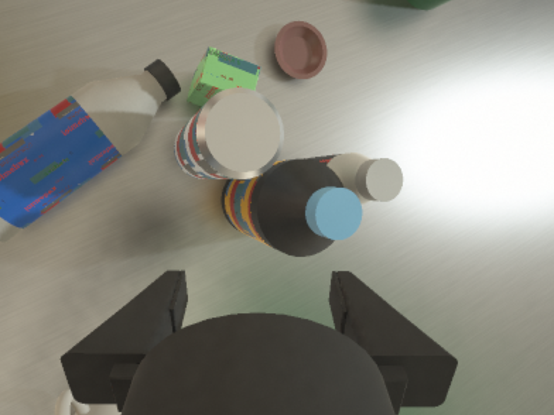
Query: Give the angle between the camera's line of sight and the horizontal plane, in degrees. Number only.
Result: 69
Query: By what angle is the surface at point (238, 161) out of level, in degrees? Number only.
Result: 0
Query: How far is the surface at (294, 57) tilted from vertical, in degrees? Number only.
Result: 89
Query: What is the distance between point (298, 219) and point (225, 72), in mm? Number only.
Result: 124
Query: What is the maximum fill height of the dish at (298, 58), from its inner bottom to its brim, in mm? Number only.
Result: 8
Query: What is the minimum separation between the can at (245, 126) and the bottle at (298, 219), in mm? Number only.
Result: 8
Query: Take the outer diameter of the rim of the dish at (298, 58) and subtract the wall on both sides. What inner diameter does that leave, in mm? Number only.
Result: 45
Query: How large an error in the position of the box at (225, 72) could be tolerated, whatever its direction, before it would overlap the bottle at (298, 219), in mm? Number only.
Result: 48
